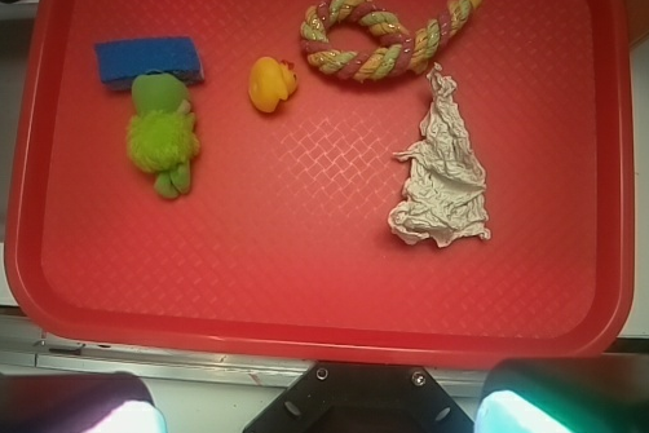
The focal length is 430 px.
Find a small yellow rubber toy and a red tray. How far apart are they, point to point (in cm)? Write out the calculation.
Small yellow rubber toy: pixel (270, 83), depth ≈ 26.8 cm
Red tray: pixel (317, 300), depth ≈ 28.5 cm
Difference in the image plane ≈ 14.2 cm
Depth difference = 28.5 - 26.8 = 1.7 cm
Distance = √(difference in the image plane² + depth difference²) = √(14.2² + 1.7²) = 14.3 cm
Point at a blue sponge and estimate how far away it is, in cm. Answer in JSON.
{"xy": [149, 58], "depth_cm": 28.0}
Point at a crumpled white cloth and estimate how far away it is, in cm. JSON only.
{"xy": [441, 172], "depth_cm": 27.3}
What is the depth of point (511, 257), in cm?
28.3
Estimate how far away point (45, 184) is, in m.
0.294
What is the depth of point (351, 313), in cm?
28.3
